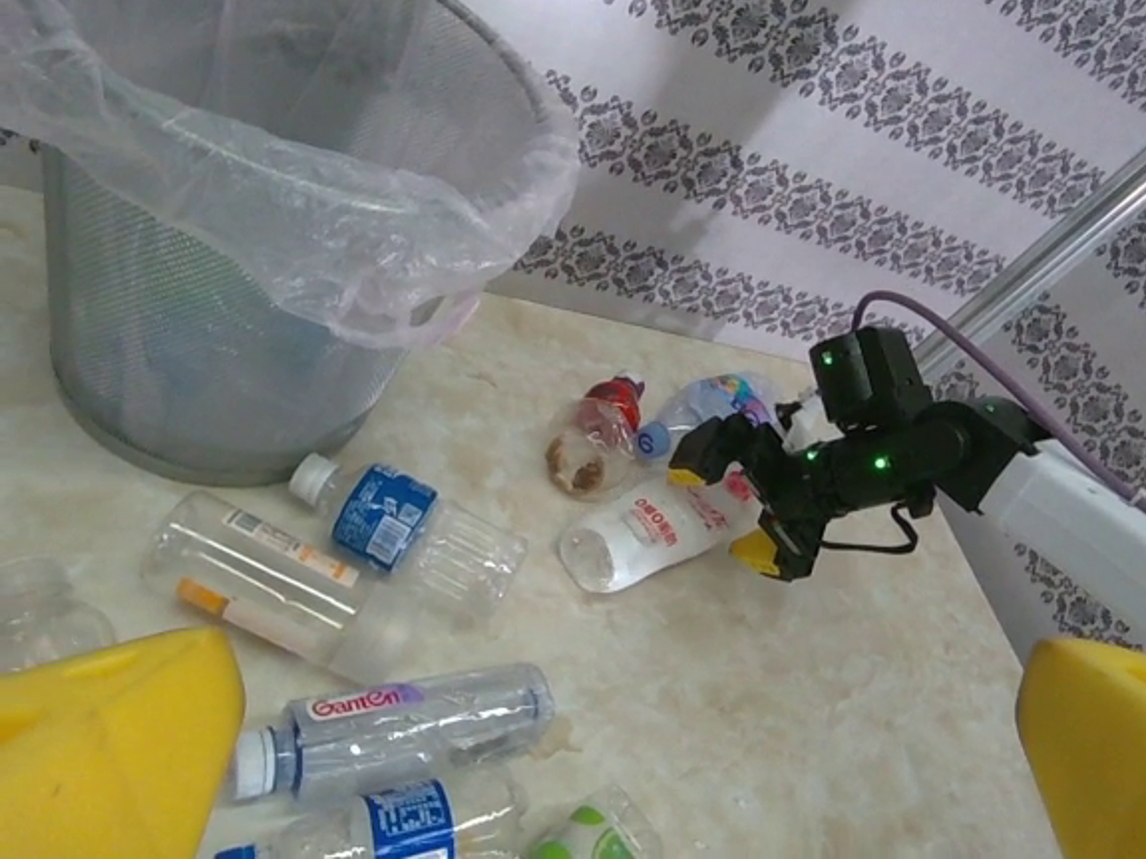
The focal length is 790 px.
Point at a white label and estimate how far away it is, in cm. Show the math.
Pixel: (245, 521)
Endpoints: (227, 514), (354, 580)
Size in pixels = √((354 - 227)² + (580 - 514)²) = 143 px
Actual size ≈ 8.3 cm
Distance from the camera = focal length · actual size / size in pixels = 790 · 8.3 / 143 = 45.9 cm
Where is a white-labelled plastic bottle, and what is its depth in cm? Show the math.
Pixel: (333, 748)
Endpoints: (382, 687), (399, 785)
Size in pixels = √((399 - 382)² + (785 - 687)²) = 99 px
Actual size ≈ 5.3 cm
Distance from the camera = focal length · actual size / size in pixels = 790 · 5.3 / 99 = 42.3 cm
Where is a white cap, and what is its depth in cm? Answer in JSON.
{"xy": [253, 750], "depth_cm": 39.9}
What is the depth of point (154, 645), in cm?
8.5
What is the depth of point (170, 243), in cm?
36.0
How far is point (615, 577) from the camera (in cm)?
59.6
